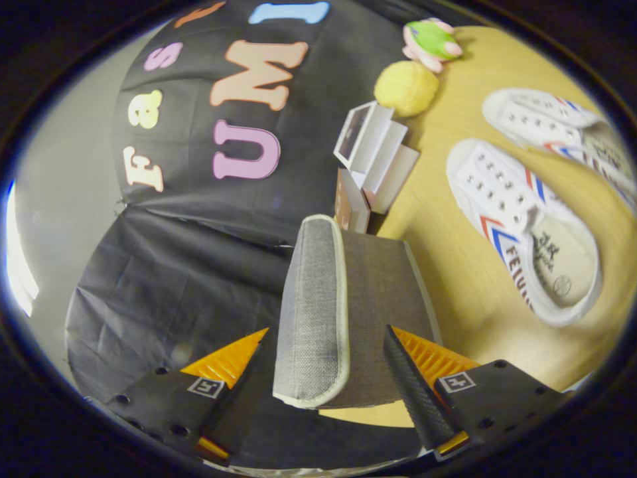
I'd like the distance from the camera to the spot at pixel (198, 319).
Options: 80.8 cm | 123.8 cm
80.8 cm
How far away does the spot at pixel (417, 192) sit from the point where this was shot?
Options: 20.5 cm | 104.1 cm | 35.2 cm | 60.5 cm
35.2 cm
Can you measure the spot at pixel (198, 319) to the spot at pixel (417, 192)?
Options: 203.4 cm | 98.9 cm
98.9 cm
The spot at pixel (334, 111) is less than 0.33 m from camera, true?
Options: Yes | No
No
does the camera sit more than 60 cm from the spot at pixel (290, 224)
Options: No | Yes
Yes
